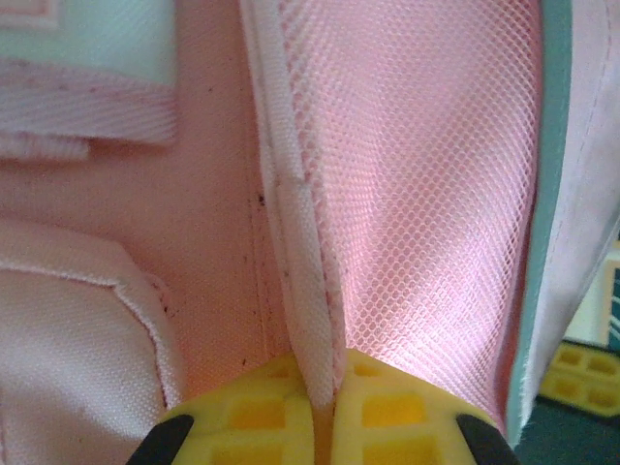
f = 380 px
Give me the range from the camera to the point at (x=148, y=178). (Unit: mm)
111
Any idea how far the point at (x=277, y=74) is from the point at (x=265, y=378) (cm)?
6.4
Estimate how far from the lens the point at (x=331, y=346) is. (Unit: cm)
8.1
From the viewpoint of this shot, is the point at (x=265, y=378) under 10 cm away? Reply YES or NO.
YES
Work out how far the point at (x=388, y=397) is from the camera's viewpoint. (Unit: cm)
7.6
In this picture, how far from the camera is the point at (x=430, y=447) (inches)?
2.5
